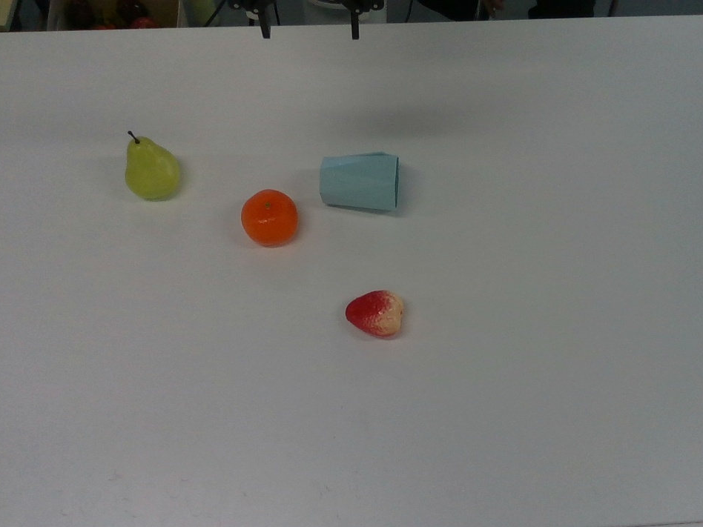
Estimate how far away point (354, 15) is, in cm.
66.7
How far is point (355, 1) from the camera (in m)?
0.651
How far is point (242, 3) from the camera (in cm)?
65.2
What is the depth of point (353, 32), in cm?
68.9
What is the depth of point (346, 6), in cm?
65.2
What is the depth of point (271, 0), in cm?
63.8
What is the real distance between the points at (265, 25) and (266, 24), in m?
0.003
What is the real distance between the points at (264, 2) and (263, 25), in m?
0.034
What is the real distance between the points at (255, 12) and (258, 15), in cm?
0.8
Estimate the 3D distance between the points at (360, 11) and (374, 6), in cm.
1.6
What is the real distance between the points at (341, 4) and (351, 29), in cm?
4.2
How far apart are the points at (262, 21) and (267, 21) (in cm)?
2.0
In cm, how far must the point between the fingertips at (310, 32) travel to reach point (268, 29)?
4.4
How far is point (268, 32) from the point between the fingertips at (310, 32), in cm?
4.5
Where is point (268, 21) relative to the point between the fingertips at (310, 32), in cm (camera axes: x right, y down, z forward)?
-4.3, -0.7, -1.2
